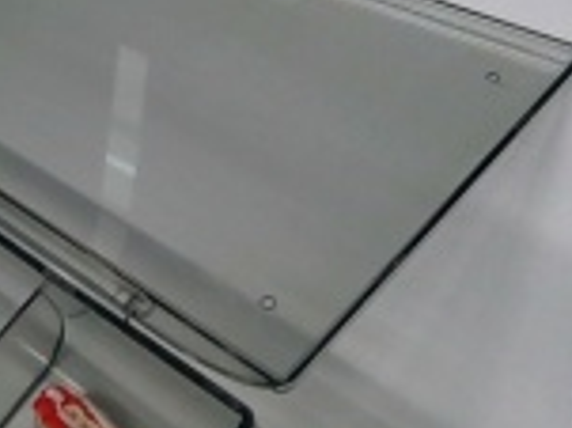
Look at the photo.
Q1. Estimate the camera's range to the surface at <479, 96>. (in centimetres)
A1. It's roughly 21.6 cm from the lens.

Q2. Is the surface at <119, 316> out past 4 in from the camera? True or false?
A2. true

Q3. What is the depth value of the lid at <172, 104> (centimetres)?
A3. 22.9 cm, roughly.

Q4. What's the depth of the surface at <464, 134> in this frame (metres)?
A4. The surface at <464, 134> sits about 0.211 m away.

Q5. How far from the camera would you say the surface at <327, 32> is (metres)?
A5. The depth is 0.234 m.

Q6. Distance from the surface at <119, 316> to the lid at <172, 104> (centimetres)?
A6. roughly 9.5 cm

